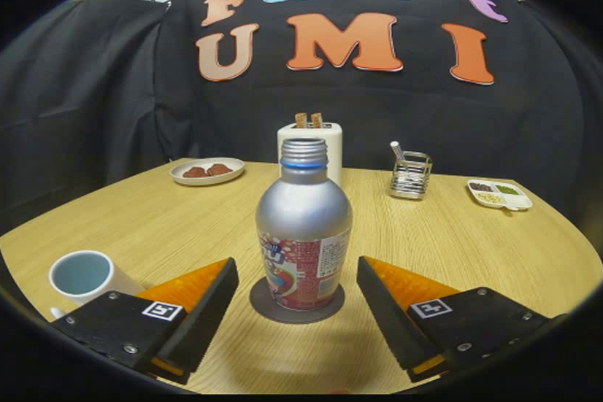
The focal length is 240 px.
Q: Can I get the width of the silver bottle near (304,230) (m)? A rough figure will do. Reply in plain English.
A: The breadth of the silver bottle near (304,230) is about 0.07 metres.
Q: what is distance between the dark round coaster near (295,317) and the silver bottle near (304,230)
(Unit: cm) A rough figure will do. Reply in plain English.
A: A string stretched from the dark round coaster near (295,317) to the silver bottle near (304,230) would measure 12 centimetres.
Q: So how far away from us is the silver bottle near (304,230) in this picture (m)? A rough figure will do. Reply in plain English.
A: The estimated depth of the silver bottle near (304,230) from the camera is 0.15 metres.
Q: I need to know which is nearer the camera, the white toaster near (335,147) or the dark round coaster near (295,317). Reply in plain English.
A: Depth-wise, of the white toaster near (335,147) and the dark round coaster near (295,317), the nearer is the dark round coaster.
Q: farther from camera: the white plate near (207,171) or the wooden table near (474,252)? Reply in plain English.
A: Between the white plate near (207,171) and the wooden table near (474,252), the one lying at greater depth is the white plate.
